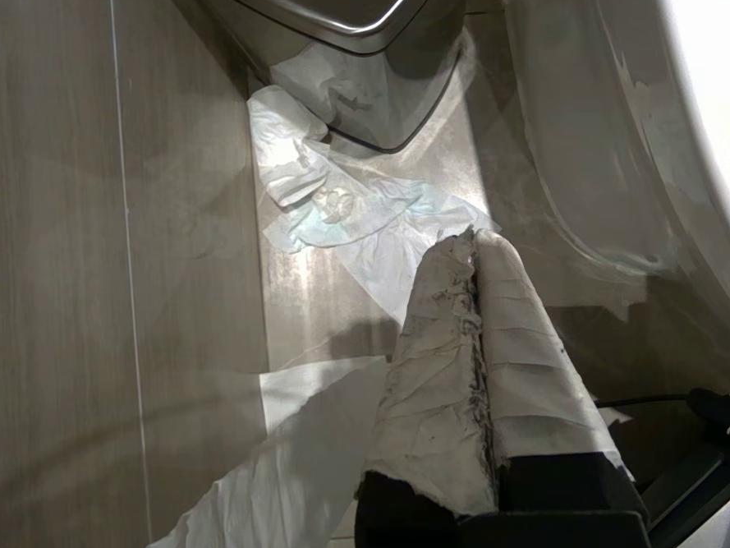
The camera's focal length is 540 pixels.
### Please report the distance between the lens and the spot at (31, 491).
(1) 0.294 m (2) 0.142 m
1

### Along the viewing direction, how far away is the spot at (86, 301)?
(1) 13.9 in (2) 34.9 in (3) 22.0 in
1

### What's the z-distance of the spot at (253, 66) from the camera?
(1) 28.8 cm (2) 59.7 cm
2

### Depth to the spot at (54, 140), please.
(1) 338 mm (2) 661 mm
1

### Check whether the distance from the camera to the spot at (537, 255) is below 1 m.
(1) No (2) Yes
2

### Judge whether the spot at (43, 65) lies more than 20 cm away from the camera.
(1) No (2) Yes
2

